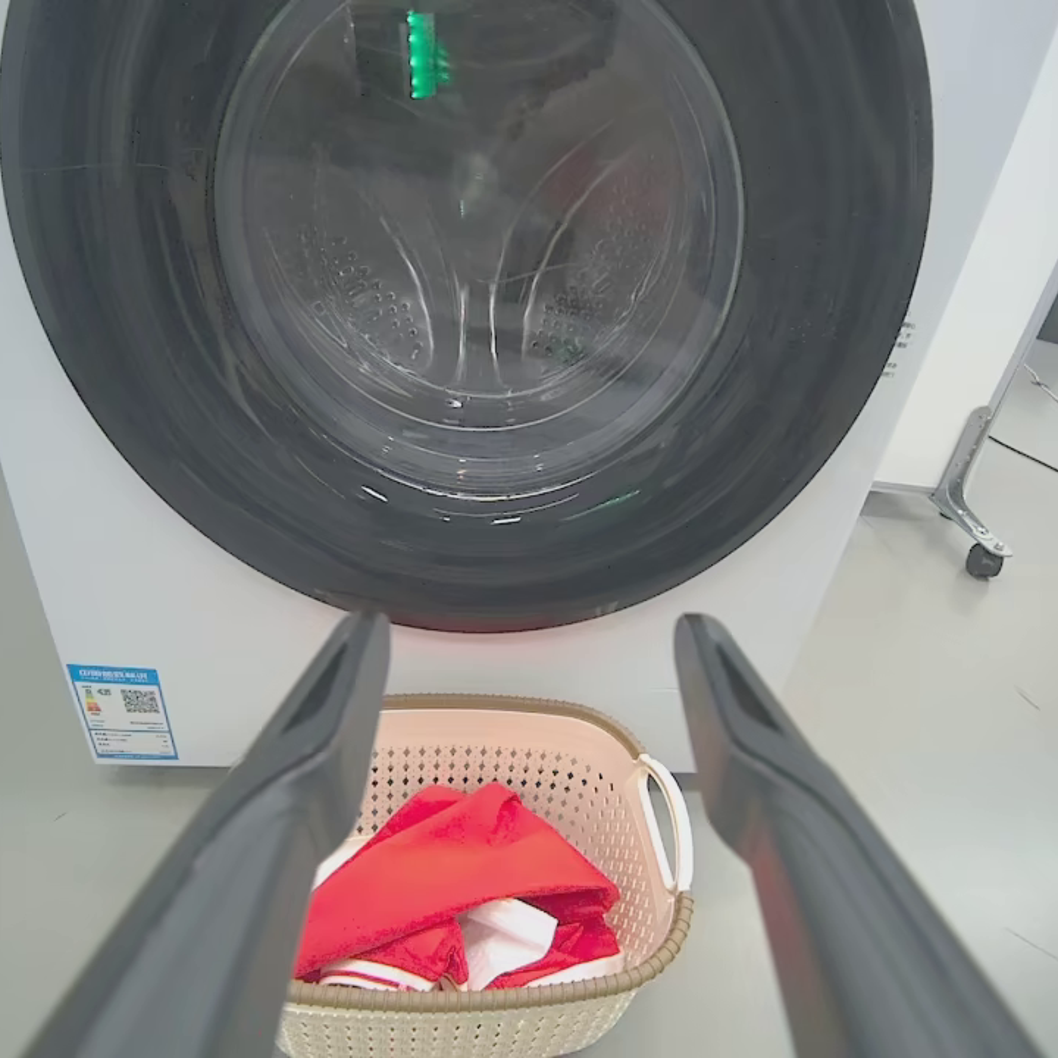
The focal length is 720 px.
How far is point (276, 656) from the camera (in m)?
0.524
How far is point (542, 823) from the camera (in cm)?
51.7
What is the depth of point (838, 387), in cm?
42.1
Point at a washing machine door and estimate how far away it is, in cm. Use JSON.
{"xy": [85, 296], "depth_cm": 37.1}
